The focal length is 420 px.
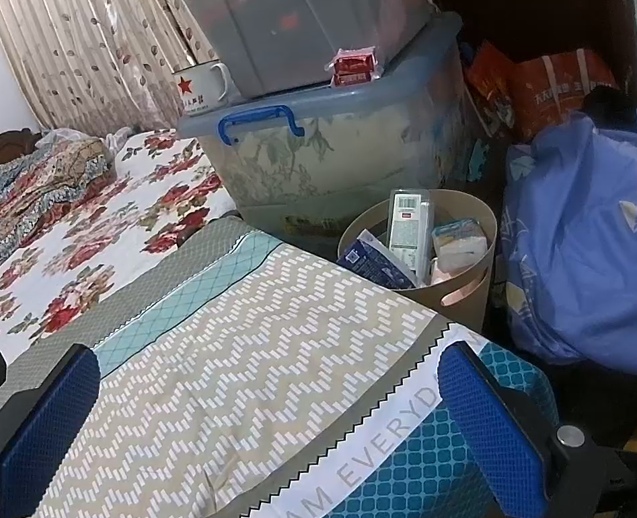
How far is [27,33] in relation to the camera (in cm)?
162.3

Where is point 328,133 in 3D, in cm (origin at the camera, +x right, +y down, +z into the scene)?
(1.7, -18.4, 59.4)

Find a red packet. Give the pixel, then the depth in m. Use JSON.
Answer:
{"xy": [353, 66], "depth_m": 0.529}

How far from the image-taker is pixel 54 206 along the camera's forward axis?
142.3 centimetres

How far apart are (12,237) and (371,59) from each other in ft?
4.945

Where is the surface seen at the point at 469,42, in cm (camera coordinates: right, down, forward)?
(51.8, -69.4, 116.6)

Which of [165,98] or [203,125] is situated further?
[165,98]

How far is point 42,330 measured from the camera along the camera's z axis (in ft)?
2.485

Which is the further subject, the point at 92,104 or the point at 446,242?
the point at 92,104

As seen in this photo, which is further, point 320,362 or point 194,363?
point 194,363

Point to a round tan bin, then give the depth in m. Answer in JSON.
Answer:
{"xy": [464, 289], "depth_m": 0.468}

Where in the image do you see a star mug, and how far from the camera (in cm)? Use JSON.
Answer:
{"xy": [202, 84], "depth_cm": 66.4}

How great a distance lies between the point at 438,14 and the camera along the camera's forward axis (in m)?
0.838

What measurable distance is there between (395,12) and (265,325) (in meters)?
0.557

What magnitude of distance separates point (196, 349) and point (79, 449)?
186mm

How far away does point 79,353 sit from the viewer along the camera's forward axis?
9.8 cm

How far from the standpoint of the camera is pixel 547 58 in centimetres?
93.1

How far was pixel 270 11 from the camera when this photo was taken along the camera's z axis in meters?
0.566

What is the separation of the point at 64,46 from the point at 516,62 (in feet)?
6.505

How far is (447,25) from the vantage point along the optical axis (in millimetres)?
745

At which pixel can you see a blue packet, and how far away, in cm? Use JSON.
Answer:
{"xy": [373, 263], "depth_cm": 49.9}

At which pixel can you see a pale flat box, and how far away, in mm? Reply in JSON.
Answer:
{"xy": [410, 225], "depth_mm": 552}

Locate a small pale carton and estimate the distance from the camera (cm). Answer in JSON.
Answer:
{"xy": [461, 239], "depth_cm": 47.7}
